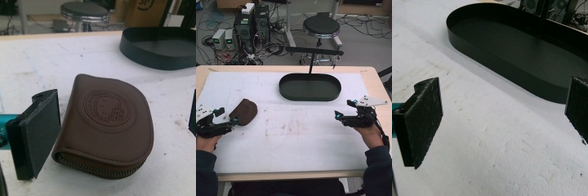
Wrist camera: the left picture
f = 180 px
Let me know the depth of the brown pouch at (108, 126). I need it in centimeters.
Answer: Somewhere near 16.0 centimeters.
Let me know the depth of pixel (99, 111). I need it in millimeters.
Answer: It's roughly 170 millimeters from the lens.
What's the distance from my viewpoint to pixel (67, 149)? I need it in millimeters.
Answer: 140 millimeters from the camera.
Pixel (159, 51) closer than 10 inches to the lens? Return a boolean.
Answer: False
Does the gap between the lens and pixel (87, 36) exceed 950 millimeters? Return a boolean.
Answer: False
